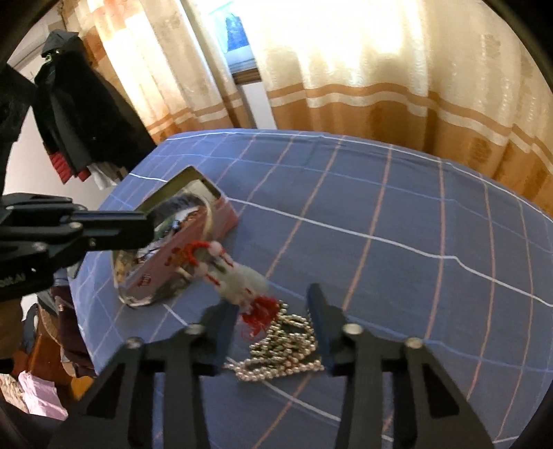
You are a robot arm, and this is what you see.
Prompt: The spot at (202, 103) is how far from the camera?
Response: 72.1 cm.

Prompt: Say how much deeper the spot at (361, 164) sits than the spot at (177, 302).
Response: 5.1 cm.

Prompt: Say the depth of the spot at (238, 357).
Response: 18.1 cm.

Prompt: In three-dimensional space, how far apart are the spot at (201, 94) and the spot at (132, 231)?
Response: 83.9 cm.

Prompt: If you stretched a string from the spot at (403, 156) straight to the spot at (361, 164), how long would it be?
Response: 7.8 cm.

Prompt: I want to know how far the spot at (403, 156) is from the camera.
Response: 27.1 cm.

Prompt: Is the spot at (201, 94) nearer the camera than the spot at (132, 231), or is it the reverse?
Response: The spot at (132, 231).

